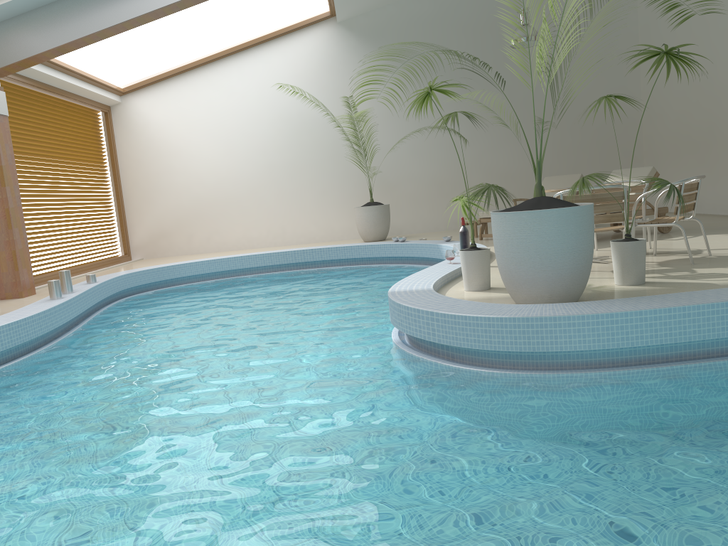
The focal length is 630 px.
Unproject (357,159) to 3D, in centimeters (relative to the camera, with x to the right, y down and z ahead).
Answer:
(-12, -221, 1231)

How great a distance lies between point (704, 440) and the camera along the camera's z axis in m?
2.51

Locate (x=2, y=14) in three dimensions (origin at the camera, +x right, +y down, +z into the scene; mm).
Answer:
(-4057, -2900, 7075)

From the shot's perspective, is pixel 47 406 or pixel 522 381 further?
pixel 47 406

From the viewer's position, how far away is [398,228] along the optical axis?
1247 centimetres

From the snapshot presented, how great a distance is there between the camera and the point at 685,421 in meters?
2.71

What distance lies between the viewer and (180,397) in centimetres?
378

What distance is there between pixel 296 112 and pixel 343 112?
0.92 meters

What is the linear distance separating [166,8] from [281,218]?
18.4 feet

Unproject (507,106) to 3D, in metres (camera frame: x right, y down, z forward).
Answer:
(2.77, -3.22, 12.18)

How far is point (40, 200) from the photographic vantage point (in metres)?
9.71

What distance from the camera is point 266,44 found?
1204 cm

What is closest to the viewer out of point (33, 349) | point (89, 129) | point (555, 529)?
point (555, 529)

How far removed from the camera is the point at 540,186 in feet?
13.6

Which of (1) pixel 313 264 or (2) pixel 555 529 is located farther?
(1) pixel 313 264

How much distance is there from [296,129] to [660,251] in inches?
304

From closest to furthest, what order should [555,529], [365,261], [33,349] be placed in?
1. [555,529]
2. [33,349]
3. [365,261]

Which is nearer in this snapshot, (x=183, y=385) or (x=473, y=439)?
(x=473, y=439)

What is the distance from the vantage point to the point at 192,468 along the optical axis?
2713mm

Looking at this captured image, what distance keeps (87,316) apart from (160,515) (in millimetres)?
5635

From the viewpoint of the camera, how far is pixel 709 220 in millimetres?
9216

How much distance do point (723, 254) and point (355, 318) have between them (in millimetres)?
3399

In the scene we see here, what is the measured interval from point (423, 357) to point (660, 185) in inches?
78.8
